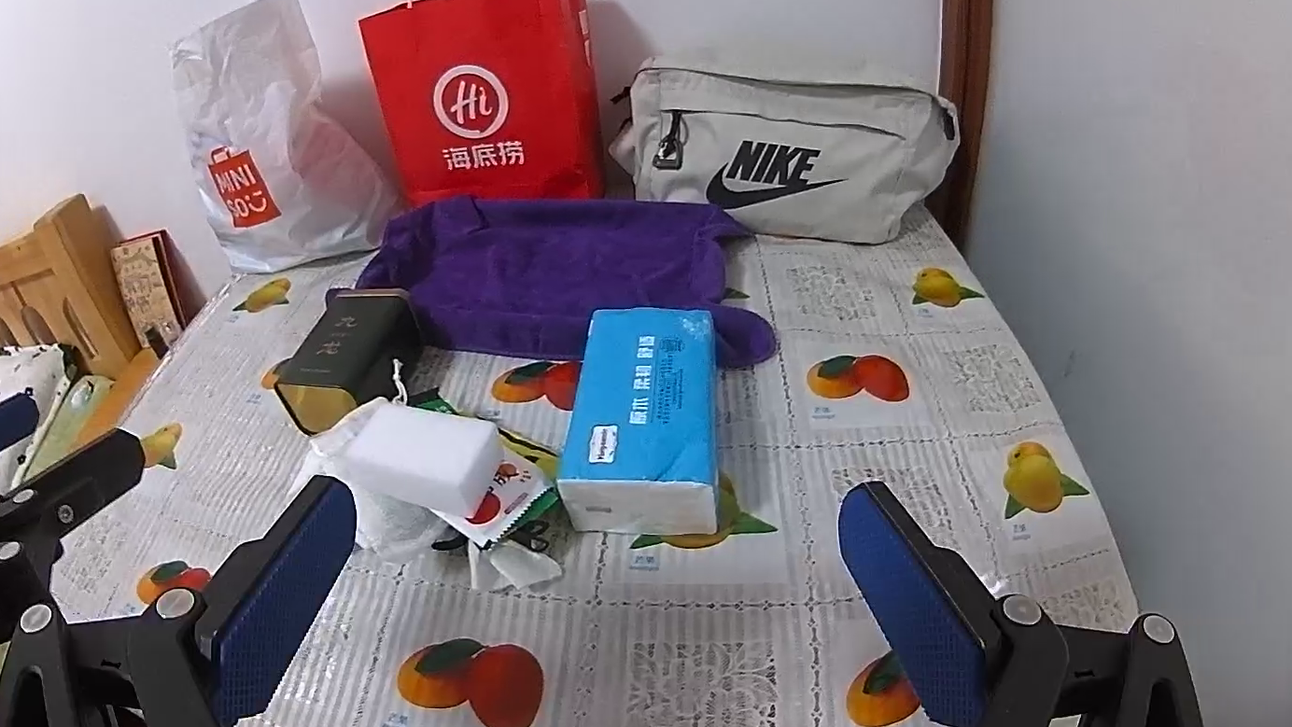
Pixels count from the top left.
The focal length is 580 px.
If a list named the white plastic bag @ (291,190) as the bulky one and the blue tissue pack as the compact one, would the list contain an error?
no
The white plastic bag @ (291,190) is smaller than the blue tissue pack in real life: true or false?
false
